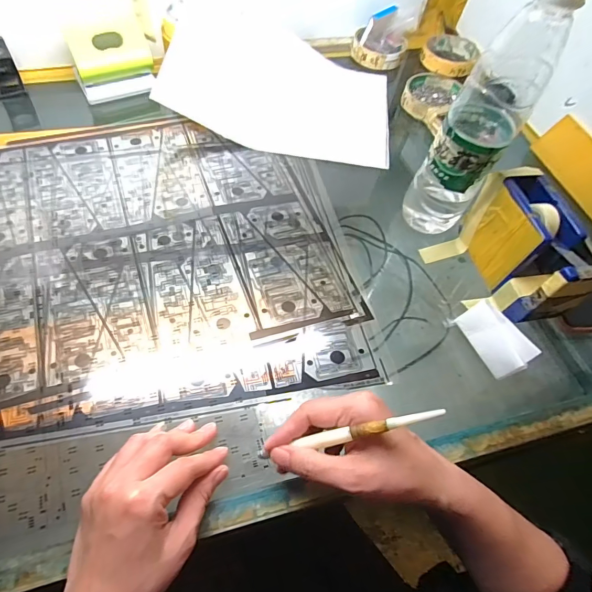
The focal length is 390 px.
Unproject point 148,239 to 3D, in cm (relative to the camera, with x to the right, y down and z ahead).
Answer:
(-15.9, -5.8, 40.9)

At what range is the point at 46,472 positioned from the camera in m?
0.268

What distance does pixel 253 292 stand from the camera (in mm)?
388

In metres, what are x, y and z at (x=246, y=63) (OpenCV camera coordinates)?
(-0.072, -0.311, 0.555)

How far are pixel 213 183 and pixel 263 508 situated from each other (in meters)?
0.357

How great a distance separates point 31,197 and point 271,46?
38.9 cm

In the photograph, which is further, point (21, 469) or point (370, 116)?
point (370, 116)

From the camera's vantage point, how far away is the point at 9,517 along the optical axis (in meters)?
0.247

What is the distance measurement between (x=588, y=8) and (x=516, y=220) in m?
0.323

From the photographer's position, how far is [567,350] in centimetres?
61.6

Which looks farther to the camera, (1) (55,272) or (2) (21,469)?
(1) (55,272)

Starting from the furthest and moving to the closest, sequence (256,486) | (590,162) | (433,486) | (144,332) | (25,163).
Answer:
(590,162) → (25,163) → (144,332) → (256,486) → (433,486)

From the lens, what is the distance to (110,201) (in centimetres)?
43.4

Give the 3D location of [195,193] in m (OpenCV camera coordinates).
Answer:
(-0.119, -0.117, 0.456)

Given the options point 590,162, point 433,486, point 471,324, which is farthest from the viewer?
point 590,162

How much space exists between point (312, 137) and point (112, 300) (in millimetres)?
343

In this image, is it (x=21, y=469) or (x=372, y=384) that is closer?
(x=21, y=469)

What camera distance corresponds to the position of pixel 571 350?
24.16 inches

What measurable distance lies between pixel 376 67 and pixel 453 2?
0.629 ft

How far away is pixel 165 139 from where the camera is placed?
504mm

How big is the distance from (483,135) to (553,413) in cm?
27.6

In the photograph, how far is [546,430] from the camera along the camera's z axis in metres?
0.357

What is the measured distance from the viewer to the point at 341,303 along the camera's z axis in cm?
39.7
